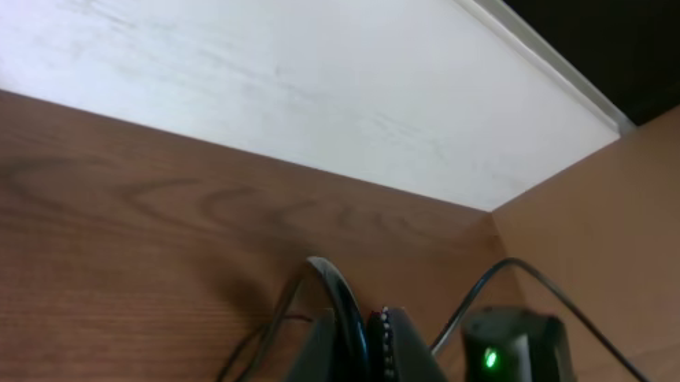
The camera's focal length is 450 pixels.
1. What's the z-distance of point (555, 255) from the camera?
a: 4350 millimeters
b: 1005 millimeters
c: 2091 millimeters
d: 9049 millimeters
b: 1005 millimeters
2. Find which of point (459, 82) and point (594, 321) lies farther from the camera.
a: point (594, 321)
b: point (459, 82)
a: point (594, 321)
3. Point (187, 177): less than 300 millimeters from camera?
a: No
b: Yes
a: No
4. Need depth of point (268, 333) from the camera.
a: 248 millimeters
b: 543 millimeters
b: 543 millimeters
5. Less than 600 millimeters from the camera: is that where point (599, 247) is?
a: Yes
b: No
b: No
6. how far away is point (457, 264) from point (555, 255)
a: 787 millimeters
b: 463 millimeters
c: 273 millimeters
c: 273 millimeters
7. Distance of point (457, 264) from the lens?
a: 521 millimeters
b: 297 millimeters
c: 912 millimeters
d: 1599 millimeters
c: 912 millimeters
